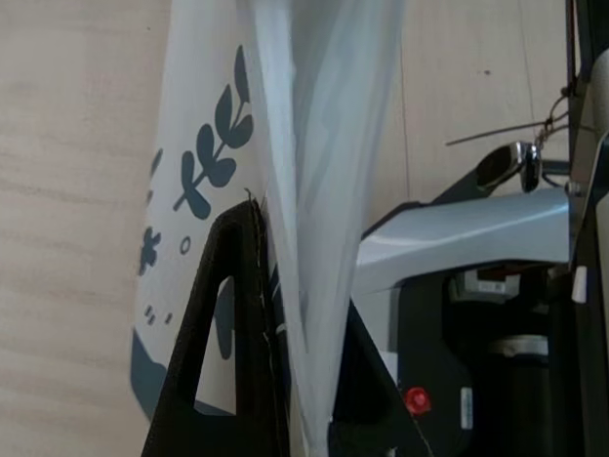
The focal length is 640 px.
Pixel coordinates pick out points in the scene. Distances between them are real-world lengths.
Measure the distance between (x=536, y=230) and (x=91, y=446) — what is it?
0.651 metres

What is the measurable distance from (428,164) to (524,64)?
24.9cm

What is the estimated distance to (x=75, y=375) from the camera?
183mm

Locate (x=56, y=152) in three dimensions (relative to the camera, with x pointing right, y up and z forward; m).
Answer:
(-0.084, 0.026, 0.206)

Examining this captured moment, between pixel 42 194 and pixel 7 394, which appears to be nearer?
pixel 7 394

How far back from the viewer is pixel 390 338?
28.46 inches

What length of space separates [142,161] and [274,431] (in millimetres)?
147

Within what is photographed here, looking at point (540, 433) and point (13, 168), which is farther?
point (540, 433)

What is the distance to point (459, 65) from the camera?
3.708ft

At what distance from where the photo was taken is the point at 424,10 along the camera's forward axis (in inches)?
45.73

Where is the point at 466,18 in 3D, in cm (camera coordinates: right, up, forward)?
(27.3, 36.4, 116.2)

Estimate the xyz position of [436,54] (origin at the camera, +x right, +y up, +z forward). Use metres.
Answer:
(0.219, 0.296, 1.136)

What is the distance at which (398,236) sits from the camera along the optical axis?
0.762 metres

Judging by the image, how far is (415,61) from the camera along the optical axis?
3.709 feet

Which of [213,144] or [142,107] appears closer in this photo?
[213,144]

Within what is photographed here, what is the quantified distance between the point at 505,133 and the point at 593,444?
2.620ft

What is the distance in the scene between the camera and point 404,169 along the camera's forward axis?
1065 millimetres

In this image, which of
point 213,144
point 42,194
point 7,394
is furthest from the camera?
point 42,194

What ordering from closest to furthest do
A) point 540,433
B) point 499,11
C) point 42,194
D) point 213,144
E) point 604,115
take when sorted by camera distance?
point 213,144, point 42,194, point 604,115, point 540,433, point 499,11

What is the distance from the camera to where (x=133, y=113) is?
21.2 centimetres

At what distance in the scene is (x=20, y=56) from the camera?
0.218m

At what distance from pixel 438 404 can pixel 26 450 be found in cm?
58.2

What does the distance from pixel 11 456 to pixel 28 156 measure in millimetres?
97
